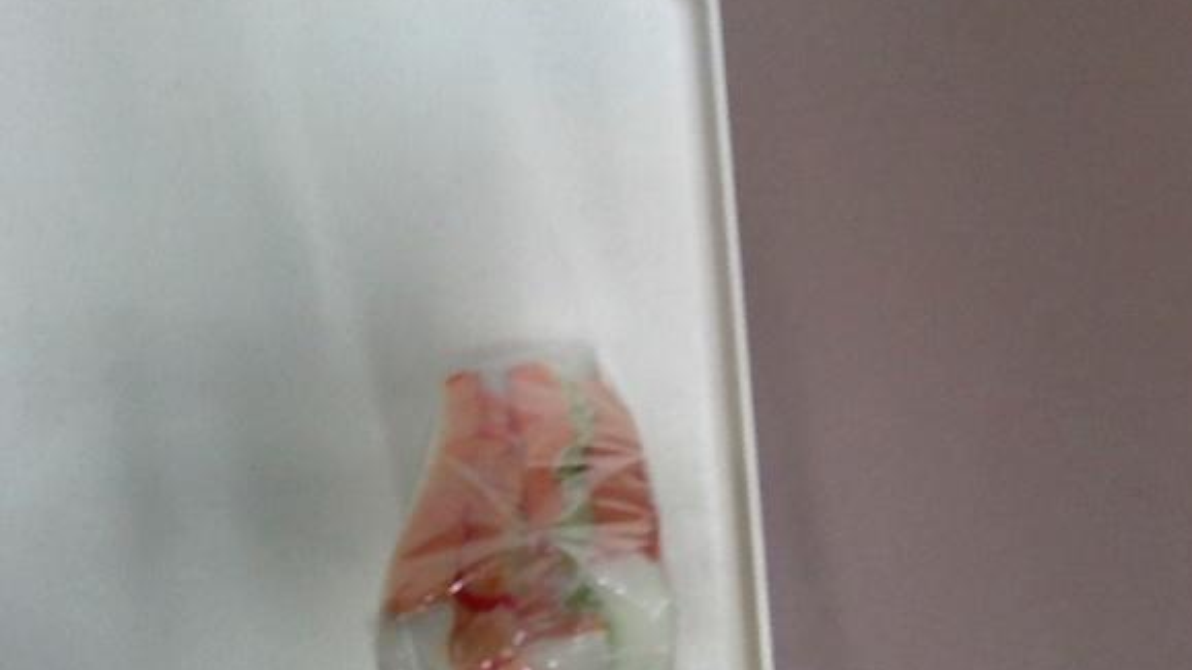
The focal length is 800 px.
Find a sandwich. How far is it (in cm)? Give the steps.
Pixel: (533, 621)
Edge pixels: (377, 646), (671, 621)
Apparent size = sqrt((671 - 377)^2 + (646 - 621)^2) = 295 px
Actual size ≈ 7.0 cm
Depth = focal length * actual size / apparent size = 800 * 7.0 / 295 = 19.0 cm
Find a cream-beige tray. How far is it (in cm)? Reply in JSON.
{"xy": [248, 168], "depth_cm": 22.0}
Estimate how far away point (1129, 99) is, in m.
0.28
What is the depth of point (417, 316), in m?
0.23
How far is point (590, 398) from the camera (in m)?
0.21
